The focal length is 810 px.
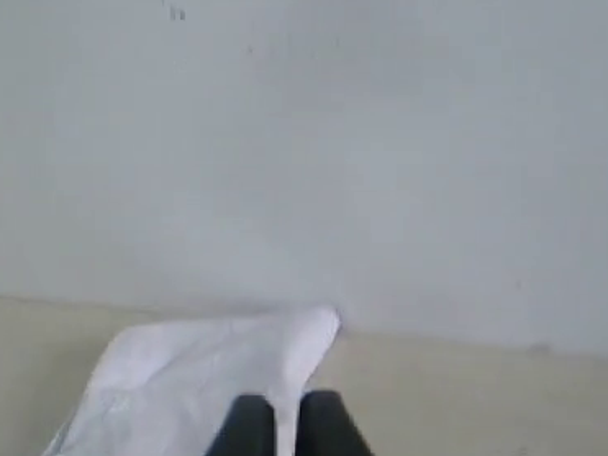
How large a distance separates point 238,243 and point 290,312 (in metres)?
0.086

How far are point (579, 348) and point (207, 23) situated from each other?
0.412 metres

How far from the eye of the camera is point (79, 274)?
0.954 meters

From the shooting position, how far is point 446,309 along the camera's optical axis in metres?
0.726

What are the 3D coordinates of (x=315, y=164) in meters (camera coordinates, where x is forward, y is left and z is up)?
(0.701, -0.010, 0.055)

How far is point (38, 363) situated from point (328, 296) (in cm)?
35.0

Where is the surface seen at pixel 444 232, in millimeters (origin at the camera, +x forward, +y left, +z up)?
(681, -118, -3)

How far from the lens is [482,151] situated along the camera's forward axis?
24.52 inches

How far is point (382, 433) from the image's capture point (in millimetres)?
656

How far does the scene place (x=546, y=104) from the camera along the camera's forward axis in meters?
0.579

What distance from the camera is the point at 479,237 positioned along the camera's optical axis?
66.7 cm

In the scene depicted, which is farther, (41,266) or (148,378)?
(41,266)

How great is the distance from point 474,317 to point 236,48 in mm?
311

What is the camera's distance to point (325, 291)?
0.783m

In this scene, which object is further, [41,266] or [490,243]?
[41,266]

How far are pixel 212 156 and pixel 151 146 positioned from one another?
70mm

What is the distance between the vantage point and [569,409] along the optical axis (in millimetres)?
635

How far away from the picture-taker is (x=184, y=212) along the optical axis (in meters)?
0.810

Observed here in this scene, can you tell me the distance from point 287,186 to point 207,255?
0.148 meters

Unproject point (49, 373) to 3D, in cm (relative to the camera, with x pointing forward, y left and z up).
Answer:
(87.2, 27.5, -15.7)

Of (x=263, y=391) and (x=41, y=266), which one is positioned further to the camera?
(x=41, y=266)
